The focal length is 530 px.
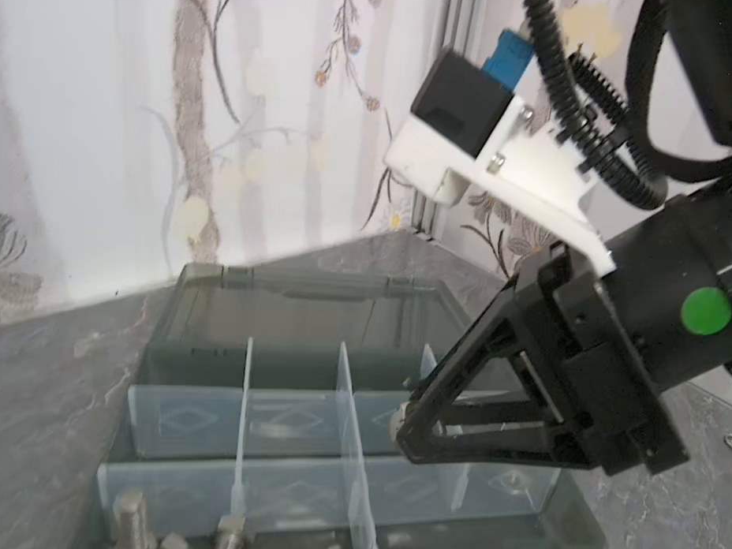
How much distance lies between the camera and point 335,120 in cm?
71.7

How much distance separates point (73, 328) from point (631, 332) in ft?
1.56

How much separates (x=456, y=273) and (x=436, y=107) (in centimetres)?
55.5

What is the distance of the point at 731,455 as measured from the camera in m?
0.46

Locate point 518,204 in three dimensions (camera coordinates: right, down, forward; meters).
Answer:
(0.052, -0.022, 0.174)

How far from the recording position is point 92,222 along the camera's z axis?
550 millimetres

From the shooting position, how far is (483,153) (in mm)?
174

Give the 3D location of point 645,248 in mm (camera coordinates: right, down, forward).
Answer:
(93, -8, 167)

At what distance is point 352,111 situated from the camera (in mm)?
733

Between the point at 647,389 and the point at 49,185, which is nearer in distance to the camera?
the point at 647,389

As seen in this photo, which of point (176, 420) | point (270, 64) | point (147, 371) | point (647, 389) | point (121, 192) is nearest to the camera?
point (647, 389)

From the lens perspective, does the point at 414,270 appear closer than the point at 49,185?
No

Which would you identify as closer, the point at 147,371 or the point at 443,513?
the point at 443,513

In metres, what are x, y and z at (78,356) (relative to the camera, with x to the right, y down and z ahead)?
(-0.233, 0.064, 0.465)

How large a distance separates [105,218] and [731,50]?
551mm

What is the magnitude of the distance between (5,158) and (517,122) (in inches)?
18.67

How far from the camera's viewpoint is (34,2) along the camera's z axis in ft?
1.54

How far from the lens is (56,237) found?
53.3 cm

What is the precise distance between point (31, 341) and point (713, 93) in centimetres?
50.8

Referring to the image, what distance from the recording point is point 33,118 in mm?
493

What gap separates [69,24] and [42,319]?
23.8 cm

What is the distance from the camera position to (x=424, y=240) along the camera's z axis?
0.84 meters

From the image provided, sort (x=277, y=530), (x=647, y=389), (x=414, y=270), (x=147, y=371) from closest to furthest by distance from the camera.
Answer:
(x=647, y=389), (x=277, y=530), (x=147, y=371), (x=414, y=270)
